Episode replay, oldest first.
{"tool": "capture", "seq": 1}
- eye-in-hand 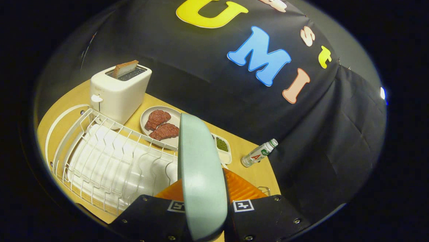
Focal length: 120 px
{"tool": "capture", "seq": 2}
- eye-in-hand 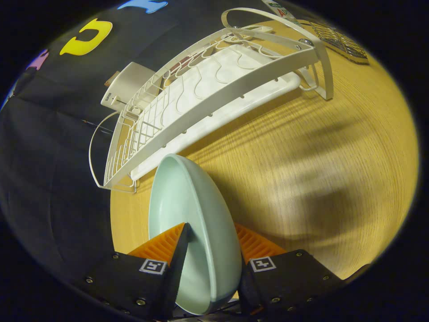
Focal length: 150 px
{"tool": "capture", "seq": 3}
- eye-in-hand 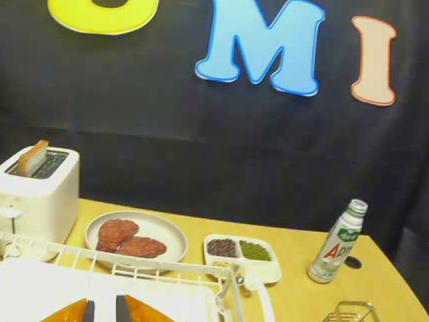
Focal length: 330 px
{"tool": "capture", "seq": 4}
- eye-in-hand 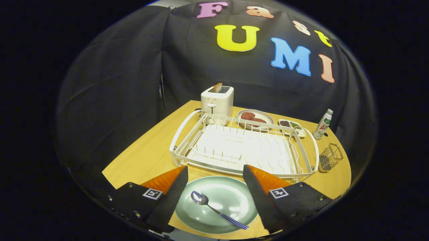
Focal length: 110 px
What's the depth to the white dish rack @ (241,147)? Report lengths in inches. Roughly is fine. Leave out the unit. 15
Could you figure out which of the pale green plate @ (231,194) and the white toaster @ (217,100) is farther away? white toaster
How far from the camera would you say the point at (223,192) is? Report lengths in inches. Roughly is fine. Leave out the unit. 9
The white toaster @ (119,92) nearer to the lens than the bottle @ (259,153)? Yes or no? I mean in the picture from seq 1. Yes
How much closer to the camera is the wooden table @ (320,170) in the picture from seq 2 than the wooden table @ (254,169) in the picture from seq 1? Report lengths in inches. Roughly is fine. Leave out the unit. 17
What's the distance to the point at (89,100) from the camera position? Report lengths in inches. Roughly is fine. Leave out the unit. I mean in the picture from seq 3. 31
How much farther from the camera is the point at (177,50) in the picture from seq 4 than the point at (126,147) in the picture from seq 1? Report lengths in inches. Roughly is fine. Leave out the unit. 15
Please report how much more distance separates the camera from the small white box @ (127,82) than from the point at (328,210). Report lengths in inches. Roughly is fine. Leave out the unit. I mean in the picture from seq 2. 8
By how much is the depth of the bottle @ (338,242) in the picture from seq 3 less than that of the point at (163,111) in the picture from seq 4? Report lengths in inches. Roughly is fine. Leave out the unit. 15
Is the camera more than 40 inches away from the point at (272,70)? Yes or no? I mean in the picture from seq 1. No
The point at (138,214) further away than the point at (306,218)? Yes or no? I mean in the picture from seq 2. Yes
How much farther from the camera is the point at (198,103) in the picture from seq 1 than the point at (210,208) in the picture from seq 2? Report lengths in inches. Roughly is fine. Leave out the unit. 24
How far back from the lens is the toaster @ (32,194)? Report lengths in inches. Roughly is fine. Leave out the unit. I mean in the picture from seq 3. 17
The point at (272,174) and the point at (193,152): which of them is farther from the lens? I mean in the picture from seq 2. point at (193,152)
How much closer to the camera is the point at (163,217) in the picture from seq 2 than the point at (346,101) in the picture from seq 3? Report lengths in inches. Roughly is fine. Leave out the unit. 29
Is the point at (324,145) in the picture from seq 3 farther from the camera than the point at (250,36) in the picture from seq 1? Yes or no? Yes
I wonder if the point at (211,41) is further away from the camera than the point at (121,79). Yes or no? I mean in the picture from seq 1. Yes
